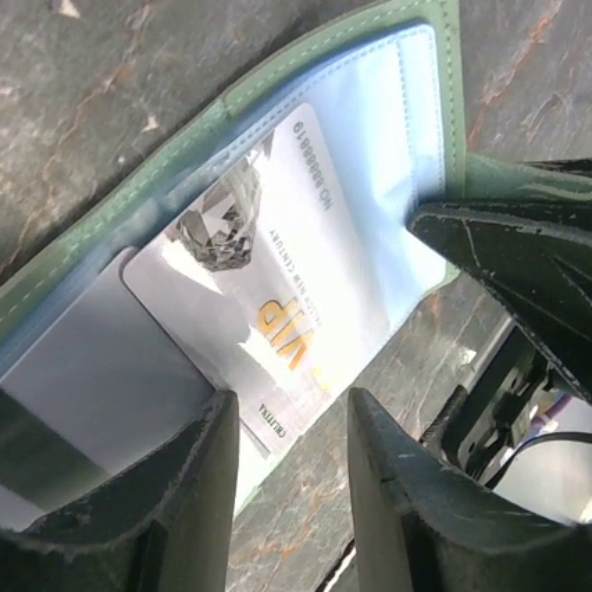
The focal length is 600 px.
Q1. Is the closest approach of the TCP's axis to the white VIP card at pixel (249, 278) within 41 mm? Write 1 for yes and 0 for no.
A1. 1

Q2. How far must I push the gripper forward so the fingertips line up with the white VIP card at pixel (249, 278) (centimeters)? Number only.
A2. 1.6

